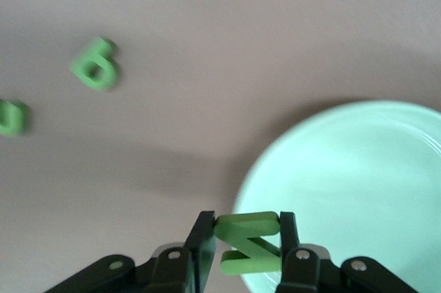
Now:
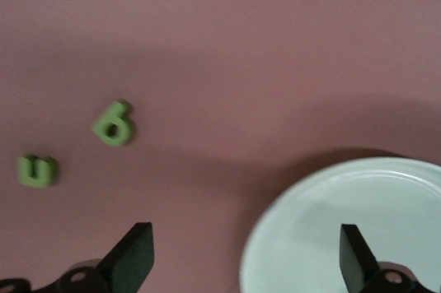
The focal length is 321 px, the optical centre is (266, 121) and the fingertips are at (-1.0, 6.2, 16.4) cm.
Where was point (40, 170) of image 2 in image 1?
[11, 117]
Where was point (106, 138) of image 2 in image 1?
[87, 80]
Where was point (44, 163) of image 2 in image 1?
[14, 108]
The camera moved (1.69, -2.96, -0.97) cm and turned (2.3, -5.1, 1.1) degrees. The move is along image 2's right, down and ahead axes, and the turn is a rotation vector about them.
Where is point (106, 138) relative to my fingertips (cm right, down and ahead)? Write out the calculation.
Match in image 1: (87, 80)
Lens distortion: small
Without the rotation = (87, 80) rotated by (-2.3, 5.1, -1.1) degrees = (123, 98)
Disparity in y = 98 - 138 = -40 px
Pixels from centre = 98 - 121 = -23 px
Depth = (focal length × move down - pixels from centre × move ahead) / disparity = (321 × (-2.96) - (-23) × (-0.97)) / (-40) = (-950.16 - 22.31) / (-40) = -972.47 / (-40) = 24.3 cm
Right of the camera = (x - centre x) × depth / focal length = (106 - 266) × 24.3 / 321 = -12.1 cm
Down from the camera = (y - centre y) × depth / focal length = (138 - 121) × 24.3 / 321 = 1.3 cm
From the fingertips = (right, down, depth) - fingertips = (-12.1, 1.3, 24.3) - (-1.0, 6.2, 16.4) = (-11.1, -4.9, 7.9) cm
If I closed now, would that point be between the fingertips? no
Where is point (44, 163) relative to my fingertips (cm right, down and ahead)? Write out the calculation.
Match in image 1: (14, 108)
Lens distortion: small
Without the rotation = (14, 108) rotated by (-2.3, 5.1, -1.1) degrees = (57, 126)
Disparity in y = 126 - 163 = -37 px
Pixels from centre = 126 - 121 = 5 px
Depth = (focal length × move down - pixels from centre × move ahead) / disparity = (321 × (-2.96) - 5 × (-0.97)) / (-37) = (-950.16 - (-4.85)) / (-37) = -945.31 / (-37) = 25.5 cm
Right of the camera ≈ -17.9 cm
Down from the camera ≈ 3.4 cm
From the fingertips = (right, down, depth) - fingertips = (-17.9, 3.4, 25.5) - (-1.0, 6.2, 16.4) = (-16.9, -2.8, 9.1) cm
If I closed now, would that point be between the fingertips? no
